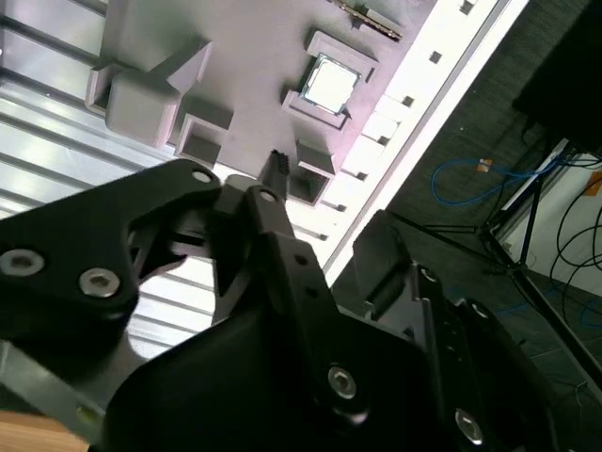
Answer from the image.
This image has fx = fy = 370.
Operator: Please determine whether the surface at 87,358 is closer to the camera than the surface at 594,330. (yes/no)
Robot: Yes
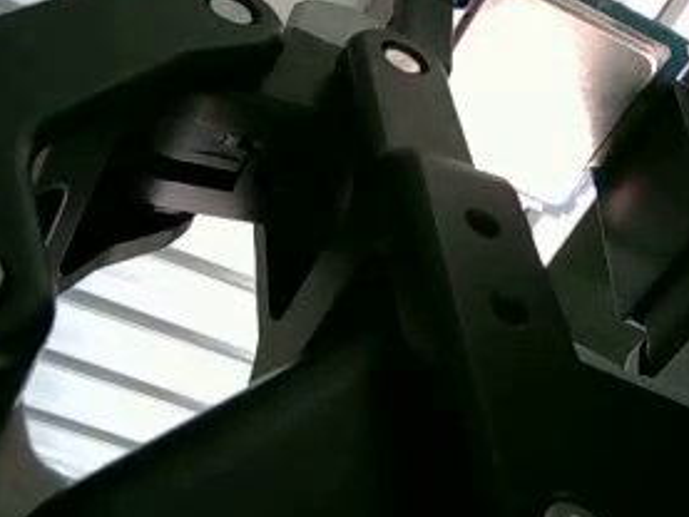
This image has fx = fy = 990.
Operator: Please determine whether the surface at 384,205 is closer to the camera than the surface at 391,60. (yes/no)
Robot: Yes
